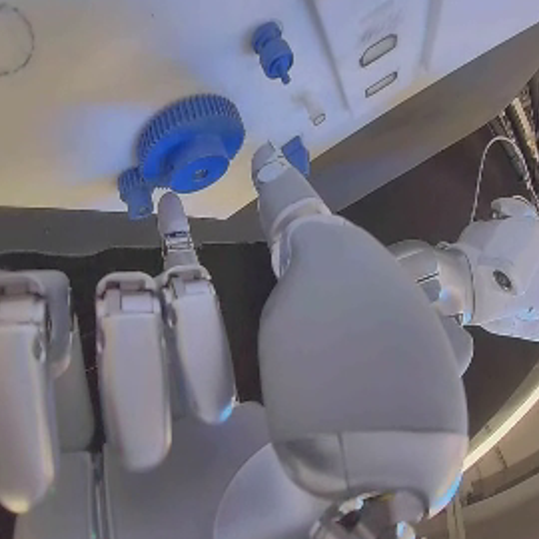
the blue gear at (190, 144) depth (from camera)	12.6 cm
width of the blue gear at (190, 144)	5.7 cm
